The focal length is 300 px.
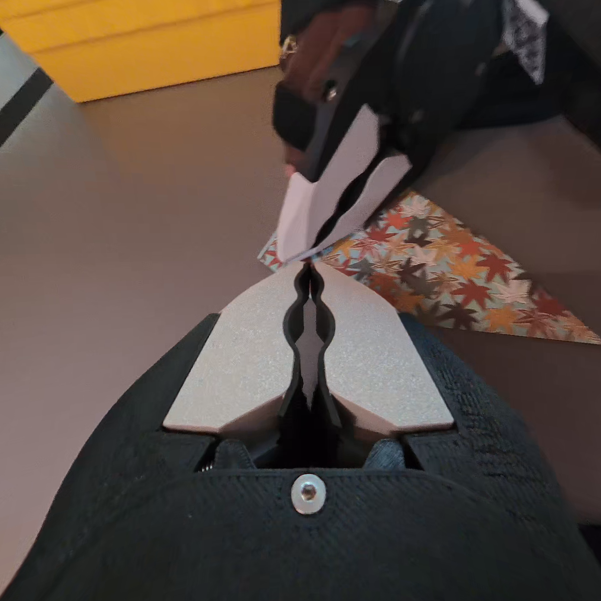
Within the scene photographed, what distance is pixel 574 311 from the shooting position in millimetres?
147

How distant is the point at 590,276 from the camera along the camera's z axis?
6.01 inches

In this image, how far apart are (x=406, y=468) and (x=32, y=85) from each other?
0.561 meters

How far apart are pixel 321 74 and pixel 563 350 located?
0.172 m

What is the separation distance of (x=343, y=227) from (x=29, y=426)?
208mm

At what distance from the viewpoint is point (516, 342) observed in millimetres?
146

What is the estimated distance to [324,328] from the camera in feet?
0.333

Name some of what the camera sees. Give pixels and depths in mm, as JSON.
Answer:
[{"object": "brown table", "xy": [109, 239], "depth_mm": 230}]

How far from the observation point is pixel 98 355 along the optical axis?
188 millimetres

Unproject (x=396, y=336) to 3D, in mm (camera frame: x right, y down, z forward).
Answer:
(28, 10, 86)

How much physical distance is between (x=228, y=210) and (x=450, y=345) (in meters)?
0.173

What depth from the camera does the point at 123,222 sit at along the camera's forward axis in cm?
23.6

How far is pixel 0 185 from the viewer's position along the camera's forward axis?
11.27 inches

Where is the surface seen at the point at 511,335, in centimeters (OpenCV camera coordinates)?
(10.7, 1.7, 14.8)

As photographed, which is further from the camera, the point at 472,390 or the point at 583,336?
the point at 583,336

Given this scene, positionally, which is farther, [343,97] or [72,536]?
[343,97]

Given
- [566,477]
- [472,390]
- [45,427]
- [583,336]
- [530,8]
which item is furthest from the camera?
[45,427]

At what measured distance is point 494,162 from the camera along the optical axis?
19.7cm
